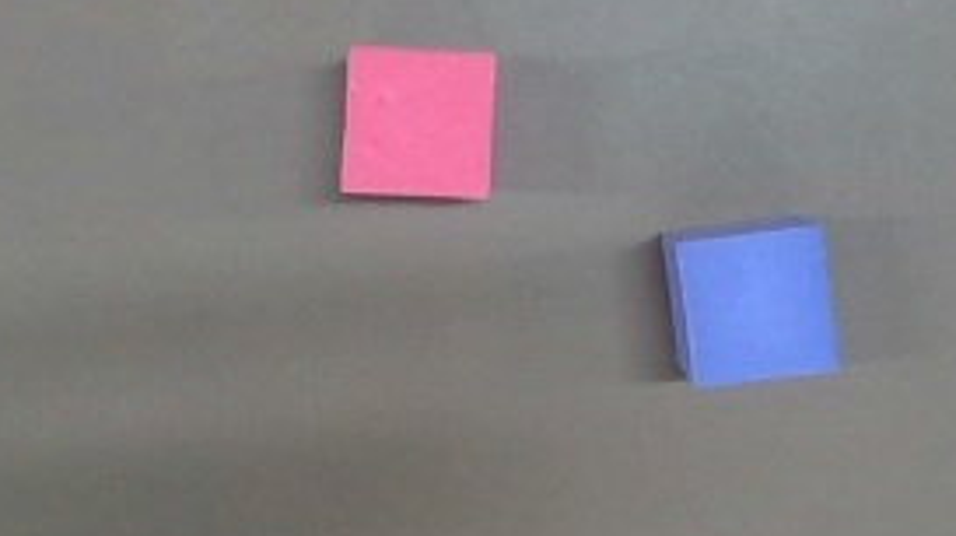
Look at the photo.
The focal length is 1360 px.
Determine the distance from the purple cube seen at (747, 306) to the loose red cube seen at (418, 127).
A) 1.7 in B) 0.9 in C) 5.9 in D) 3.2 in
C
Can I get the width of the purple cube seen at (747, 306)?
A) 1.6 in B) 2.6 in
B
